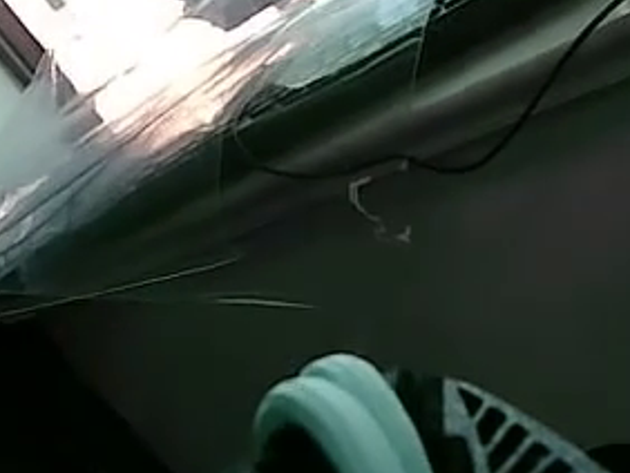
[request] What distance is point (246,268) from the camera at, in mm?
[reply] Around 612 millimetres
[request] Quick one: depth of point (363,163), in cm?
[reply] Around 49.7 centimetres
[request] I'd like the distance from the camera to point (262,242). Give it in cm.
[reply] Around 58.9 centimetres
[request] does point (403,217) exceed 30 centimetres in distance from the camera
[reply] Yes
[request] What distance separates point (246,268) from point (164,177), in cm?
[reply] Around 8.4 centimetres
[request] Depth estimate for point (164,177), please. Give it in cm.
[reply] Around 55.9 centimetres
